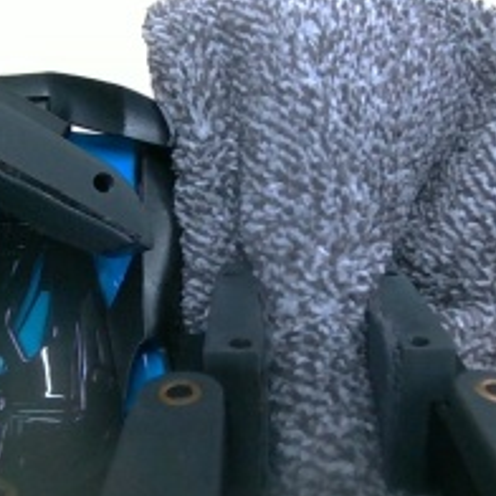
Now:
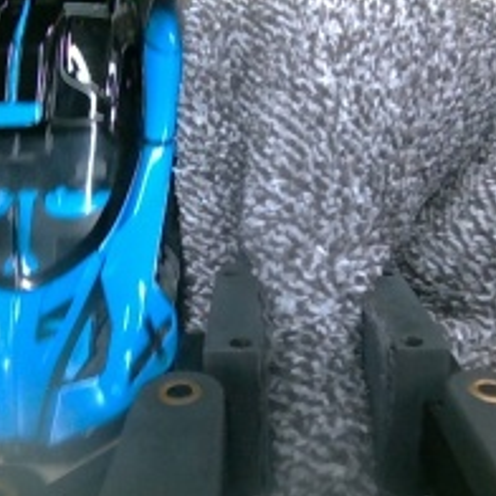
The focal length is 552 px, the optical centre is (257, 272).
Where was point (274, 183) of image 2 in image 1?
moved
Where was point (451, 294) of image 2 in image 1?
moved
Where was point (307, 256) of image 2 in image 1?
moved
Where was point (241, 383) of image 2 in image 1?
on the gripper
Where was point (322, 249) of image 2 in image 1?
moved
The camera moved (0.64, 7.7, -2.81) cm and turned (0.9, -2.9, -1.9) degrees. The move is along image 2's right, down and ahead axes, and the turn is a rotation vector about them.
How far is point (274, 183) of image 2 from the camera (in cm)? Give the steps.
In image 1: it moved, so can't triangulate
Depth by eye ≈ 8.6 cm
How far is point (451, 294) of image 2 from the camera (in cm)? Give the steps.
In image 1: it moved, so can't triangulate
Depth by eye ≈ 9.1 cm
